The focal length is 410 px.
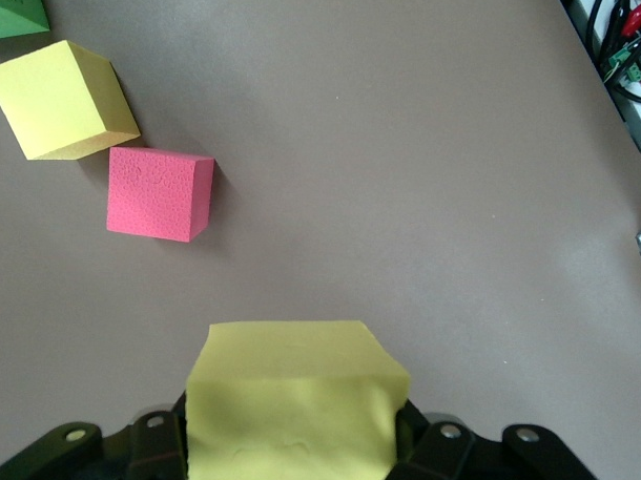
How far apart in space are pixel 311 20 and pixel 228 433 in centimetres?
31.4

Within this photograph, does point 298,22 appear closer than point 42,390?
Yes

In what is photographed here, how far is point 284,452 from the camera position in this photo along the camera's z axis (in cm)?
11.2

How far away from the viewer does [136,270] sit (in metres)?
0.364

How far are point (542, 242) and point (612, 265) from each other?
0.076 m

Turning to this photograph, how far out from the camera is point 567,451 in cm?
9.7

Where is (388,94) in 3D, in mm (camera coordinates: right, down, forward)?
(57, -122, 341)

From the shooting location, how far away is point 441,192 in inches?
14.25

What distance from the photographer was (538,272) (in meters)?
0.383

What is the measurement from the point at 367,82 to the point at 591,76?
0.193 meters

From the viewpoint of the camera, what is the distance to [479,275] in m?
0.381

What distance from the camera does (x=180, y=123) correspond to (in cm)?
33.8

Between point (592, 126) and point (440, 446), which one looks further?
point (592, 126)

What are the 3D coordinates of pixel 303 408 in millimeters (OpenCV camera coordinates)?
(-5, 47, 113)

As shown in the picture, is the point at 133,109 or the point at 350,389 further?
the point at 133,109

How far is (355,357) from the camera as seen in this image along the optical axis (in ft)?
0.420

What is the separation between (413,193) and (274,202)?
12.2 centimetres

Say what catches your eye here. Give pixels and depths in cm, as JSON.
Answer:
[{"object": "yellow block", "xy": [292, 402], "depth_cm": 11.2}, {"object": "red block", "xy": [159, 192], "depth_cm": 29.0}, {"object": "green block", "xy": [8, 8], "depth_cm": 27.7}]
